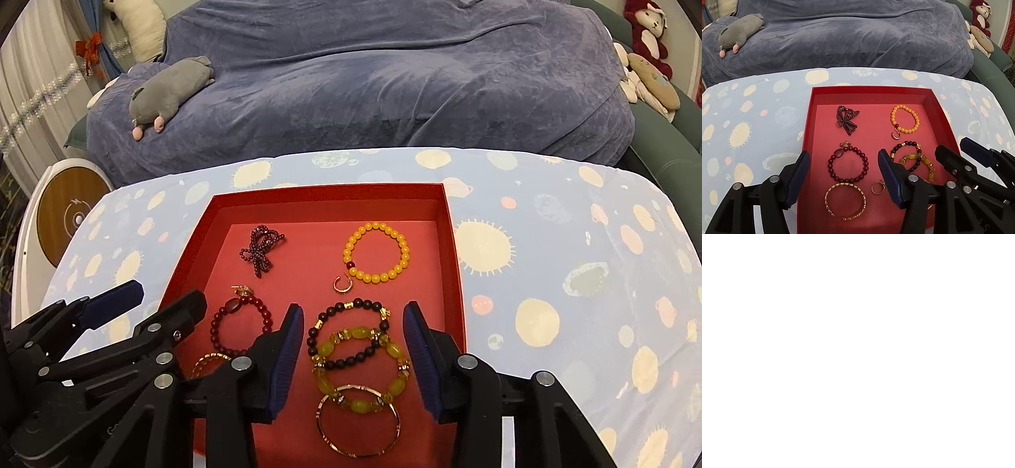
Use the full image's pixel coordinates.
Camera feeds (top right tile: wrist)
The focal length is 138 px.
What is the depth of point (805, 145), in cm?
18.1
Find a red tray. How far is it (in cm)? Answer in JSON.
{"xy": [807, 127], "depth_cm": 19.8}
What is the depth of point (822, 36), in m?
0.66
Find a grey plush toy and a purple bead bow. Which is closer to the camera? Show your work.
Grey plush toy: at (740, 30), depth ≈ 58.8 cm
Purple bead bow: at (847, 119), depth ≈ 24.9 cm
Compare the depths: 24.9 < 58.8
Closer to the camera: purple bead bow
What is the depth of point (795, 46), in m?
0.65
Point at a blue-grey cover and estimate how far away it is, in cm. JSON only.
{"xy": [843, 26], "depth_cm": 69.3}
